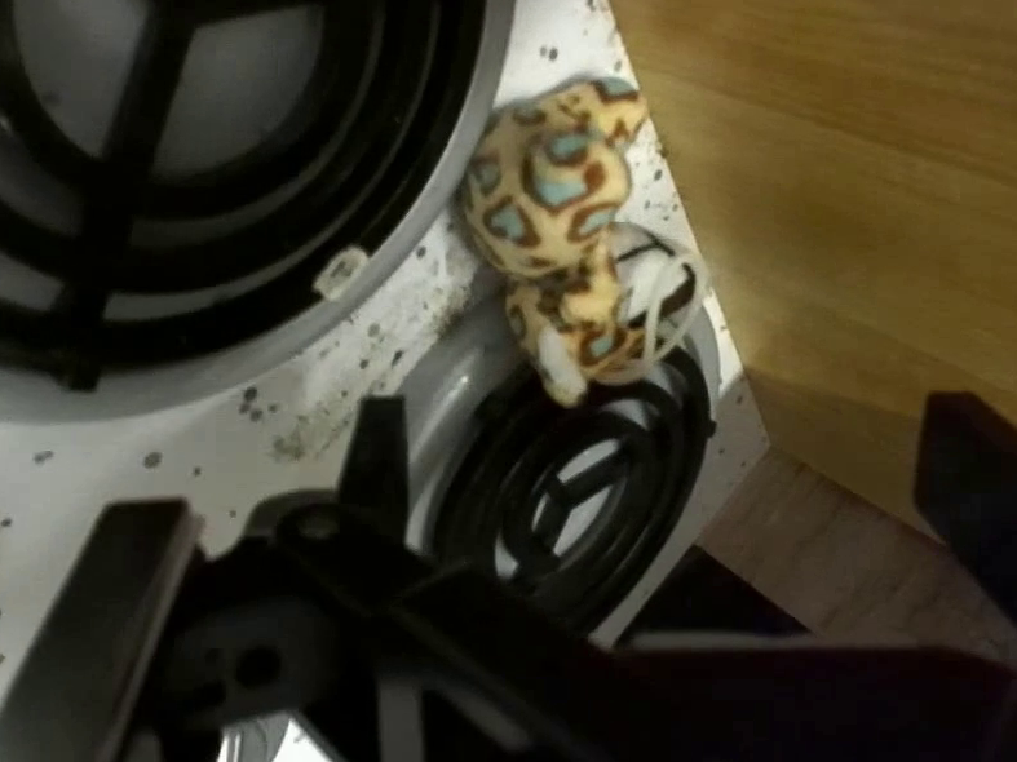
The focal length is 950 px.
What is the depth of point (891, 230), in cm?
19.1
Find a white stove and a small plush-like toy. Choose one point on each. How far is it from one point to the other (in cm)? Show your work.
White stove: at (36, 457), depth ≈ 15.8 cm
Small plush-like toy: at (548, 177), depth ≈ 16.2 cm
Difference across the image ≈ 9.8 cm
Depth difference = 16.2 − 15.8 = 0.4 cm
Distance = √(difference across the image² + depth difference²) = √(9.8² + 0.4²) = 9.8 cm
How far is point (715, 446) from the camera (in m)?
0.32
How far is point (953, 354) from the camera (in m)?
0.21
